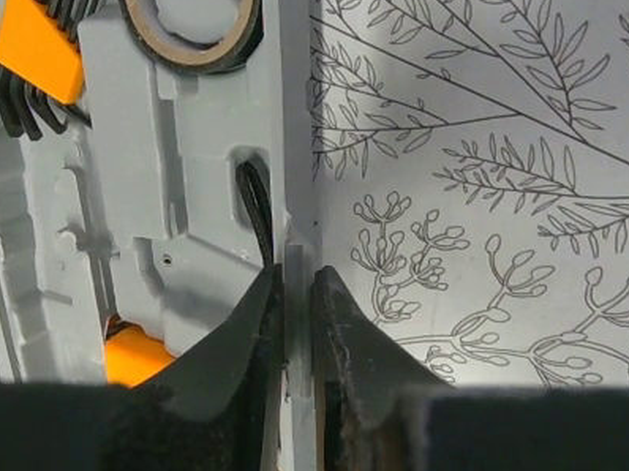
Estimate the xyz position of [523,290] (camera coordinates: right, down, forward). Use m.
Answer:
(0.051, 0.013, 0.153)

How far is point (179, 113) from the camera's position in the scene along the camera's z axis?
0.165 m

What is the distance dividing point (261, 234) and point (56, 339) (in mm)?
105

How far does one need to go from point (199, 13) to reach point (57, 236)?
0.306 feet

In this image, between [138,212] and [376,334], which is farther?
[138,212]

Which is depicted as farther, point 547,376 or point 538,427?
point 547,376

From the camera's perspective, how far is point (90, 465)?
0.106 feet

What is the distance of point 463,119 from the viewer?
14.4 centimetres

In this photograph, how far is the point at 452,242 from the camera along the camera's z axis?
15.7 cm

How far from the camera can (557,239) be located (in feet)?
0.476

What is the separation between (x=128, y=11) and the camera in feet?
0.495

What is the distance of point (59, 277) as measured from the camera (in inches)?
8.34

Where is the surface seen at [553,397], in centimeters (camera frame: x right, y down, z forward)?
(1.3, 0.9, 3.5)

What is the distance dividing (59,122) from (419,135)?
0.366 ft

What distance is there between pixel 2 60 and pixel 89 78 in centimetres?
3.7

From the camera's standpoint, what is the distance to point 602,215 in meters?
0.139

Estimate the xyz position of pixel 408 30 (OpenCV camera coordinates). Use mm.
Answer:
(22, -48, 142)

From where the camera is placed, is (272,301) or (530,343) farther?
(530,343)

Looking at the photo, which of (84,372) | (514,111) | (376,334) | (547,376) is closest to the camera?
(376,334)

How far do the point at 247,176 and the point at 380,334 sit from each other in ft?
0.247

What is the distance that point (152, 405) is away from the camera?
0.035m

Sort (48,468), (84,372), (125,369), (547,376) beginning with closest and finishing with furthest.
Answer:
(48,468)
(547,376)
(125,369)
(84,372)

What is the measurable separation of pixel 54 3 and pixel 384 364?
0.143 m
